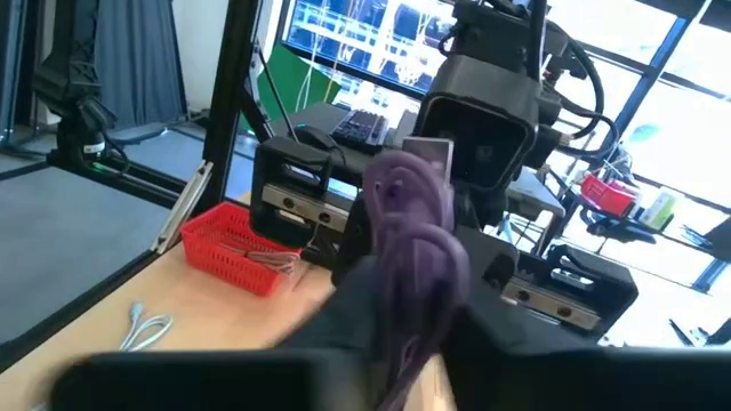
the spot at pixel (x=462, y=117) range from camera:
6.3 in
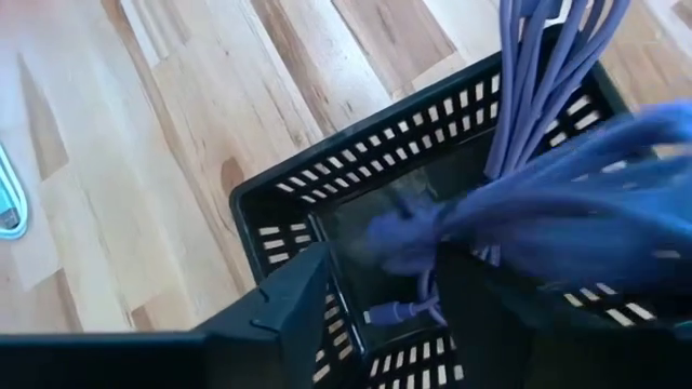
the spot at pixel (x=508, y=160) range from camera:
5.2 in
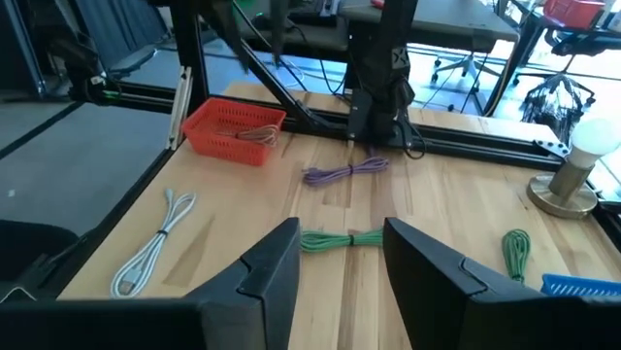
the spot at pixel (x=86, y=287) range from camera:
14.2 in
